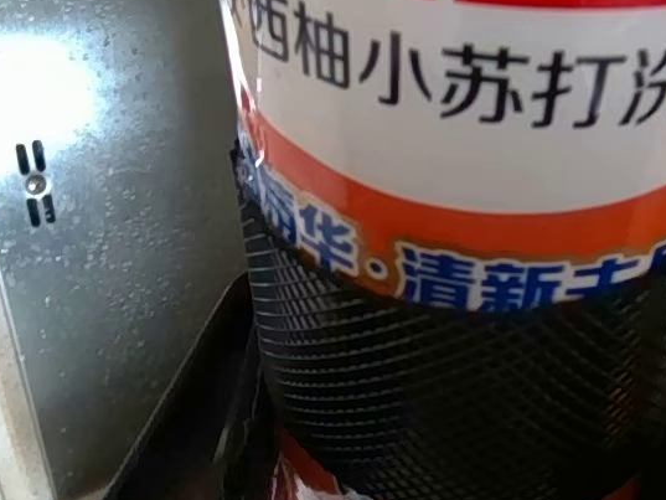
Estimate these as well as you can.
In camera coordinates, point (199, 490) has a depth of 0.09 m.
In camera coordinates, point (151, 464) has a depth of 0.09 m.
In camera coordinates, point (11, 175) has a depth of 0.44 m.
